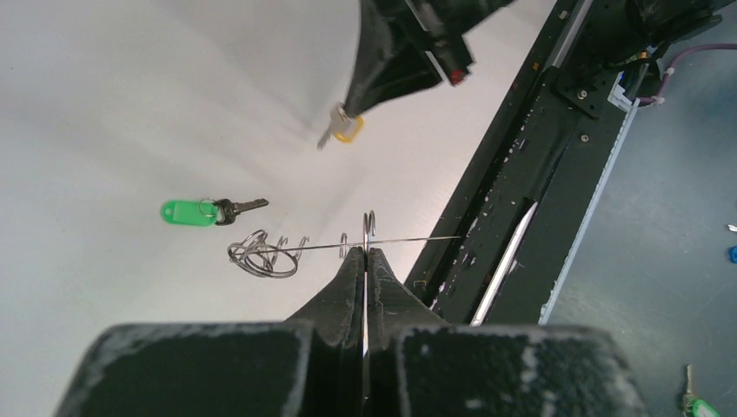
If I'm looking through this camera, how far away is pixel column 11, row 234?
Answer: approximately 313 millimetres
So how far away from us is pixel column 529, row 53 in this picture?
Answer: approximately 465 millimetres
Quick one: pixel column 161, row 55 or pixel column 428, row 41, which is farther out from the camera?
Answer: pixel column 161, row 55
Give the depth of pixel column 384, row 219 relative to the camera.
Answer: approximately 391 millimetres
